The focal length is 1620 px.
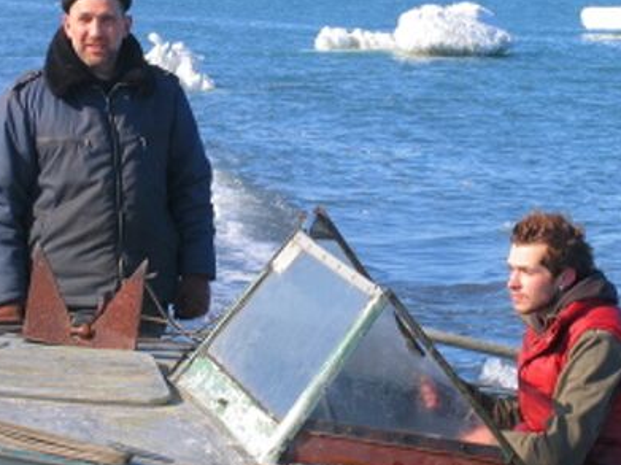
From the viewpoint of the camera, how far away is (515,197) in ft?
75.1

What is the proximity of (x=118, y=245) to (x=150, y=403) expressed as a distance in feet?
3.09

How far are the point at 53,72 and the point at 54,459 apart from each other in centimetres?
179

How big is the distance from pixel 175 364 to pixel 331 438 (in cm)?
101

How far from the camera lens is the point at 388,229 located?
18.5 metres

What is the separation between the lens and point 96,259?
622 centimetres

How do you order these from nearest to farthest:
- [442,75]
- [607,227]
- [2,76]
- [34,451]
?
[34,451], [607,227], [2,76], [442,75]

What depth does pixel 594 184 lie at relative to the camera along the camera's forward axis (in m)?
25.5

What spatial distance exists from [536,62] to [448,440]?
52.8 meters

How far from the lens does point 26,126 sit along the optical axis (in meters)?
6.09

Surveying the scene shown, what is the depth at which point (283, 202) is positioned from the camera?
20190 millimetres

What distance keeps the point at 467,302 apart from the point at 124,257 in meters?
8.35

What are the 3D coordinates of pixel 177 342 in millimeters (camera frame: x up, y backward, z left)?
(-435, -6394, 529)

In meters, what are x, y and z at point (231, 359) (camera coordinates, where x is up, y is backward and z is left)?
(-0.44, -5.62, 0.28)

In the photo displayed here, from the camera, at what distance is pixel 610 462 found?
5355mm

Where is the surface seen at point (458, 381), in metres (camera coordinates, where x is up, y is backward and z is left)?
(-0.49, -5.29, -0.48)

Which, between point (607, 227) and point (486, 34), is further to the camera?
point (486, 34)

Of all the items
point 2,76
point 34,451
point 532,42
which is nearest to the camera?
point 34,451

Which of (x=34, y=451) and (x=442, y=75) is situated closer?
(x=34, y=451)

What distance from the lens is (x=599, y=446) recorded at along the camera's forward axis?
536 centimetres

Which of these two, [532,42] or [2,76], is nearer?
[2,76]

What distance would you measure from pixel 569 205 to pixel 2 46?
32864 millimetres

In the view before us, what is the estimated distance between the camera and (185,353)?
20.1 feet
